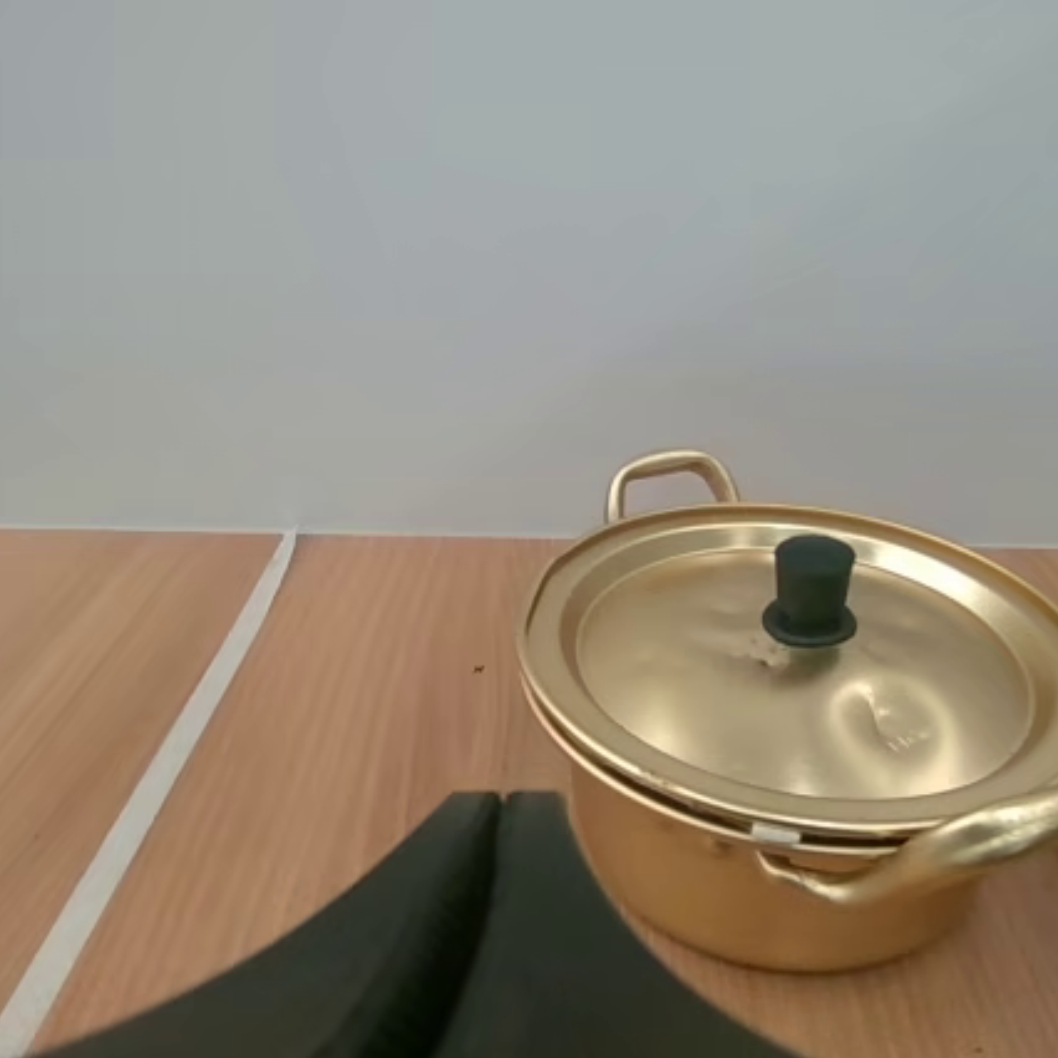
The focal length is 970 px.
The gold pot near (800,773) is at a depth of 24 centimetres.
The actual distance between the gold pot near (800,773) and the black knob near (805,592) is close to 6 centimetres.
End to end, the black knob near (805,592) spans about 3 centimetres.
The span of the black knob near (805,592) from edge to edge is 2 centimetres.
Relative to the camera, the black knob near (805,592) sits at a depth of 27 centimetres.
